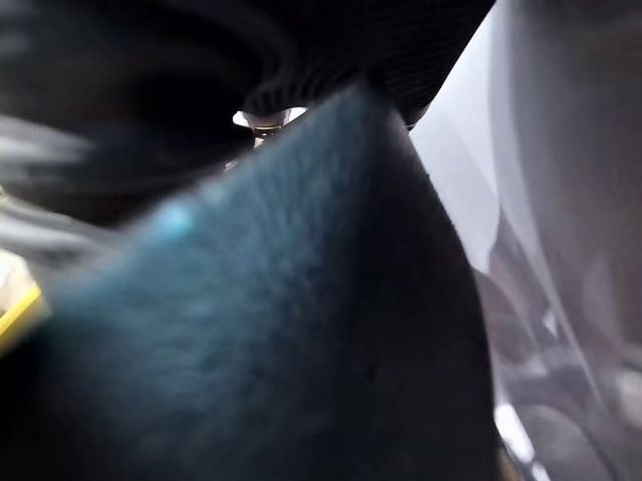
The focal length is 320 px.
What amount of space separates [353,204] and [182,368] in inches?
1.50

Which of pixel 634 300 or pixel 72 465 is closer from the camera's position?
pixel 72 465

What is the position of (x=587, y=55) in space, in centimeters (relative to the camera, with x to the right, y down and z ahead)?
(10.8, -7.7, 11.9)

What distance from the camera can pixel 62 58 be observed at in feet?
0.13

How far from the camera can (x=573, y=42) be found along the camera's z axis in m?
0.12

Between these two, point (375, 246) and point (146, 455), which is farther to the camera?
point (375, 246)

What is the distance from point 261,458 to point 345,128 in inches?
2.23

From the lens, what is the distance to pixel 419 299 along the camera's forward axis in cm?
6.0

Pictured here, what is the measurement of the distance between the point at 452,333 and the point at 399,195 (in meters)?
0.03

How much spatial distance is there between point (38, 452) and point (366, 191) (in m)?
0.06

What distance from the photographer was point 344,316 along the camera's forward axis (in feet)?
0.17

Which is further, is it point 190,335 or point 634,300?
point 634,300

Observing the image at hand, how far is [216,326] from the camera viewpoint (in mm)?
43

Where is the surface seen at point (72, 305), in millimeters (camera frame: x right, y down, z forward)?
(-26, 6, 36)

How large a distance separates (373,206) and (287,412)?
0.04 meters

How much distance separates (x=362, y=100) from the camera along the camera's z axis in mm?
68

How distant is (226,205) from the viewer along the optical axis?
47 millimetres

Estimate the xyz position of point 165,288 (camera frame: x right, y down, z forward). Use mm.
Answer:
(-18, 4, 42)

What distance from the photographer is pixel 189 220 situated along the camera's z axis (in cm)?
4.5

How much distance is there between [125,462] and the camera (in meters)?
0.03

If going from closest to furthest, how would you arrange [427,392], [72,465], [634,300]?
1. [72,465]
2. [427,392]
3. [634,300]

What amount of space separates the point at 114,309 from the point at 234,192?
0.02 meters

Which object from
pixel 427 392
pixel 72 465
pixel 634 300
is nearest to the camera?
pixel 72 465
